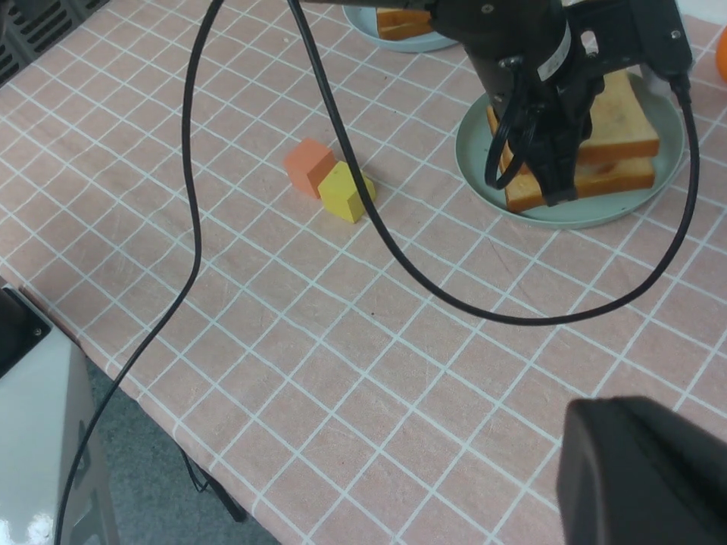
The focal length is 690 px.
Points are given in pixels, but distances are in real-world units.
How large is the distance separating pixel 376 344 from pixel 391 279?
2.49 inches

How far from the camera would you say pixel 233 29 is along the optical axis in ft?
2.774

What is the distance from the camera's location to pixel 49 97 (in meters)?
0.846

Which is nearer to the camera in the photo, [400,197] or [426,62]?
[400,197]

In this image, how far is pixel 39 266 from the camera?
683 mm

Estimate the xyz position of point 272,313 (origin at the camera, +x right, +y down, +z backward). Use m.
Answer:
(-0.079, 0.036, -0.593)

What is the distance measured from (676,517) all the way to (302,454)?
451 millimetres

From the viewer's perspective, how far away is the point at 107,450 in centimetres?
142.9

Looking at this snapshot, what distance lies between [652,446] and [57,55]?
964 mm

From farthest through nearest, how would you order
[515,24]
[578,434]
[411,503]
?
[411,503] → [515,24] → [578,434]

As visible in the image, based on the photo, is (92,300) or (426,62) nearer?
(92,300)

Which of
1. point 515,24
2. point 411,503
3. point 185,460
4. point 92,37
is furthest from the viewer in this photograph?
point 185,460

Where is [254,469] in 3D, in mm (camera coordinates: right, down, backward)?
(-83, 149, -515)

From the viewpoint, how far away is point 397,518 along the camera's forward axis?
1.554 feet

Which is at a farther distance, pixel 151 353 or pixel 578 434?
pixel 151 353

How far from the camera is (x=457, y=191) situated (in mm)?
628

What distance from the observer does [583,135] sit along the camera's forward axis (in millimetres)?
481

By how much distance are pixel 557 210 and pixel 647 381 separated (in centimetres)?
16.4

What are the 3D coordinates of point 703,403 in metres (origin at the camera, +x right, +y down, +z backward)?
(0.231, 0.090, -0.477)

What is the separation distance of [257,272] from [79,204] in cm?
24.0

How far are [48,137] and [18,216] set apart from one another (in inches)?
4.70

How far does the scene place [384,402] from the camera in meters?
0.525

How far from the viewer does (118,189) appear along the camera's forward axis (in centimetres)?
72.3
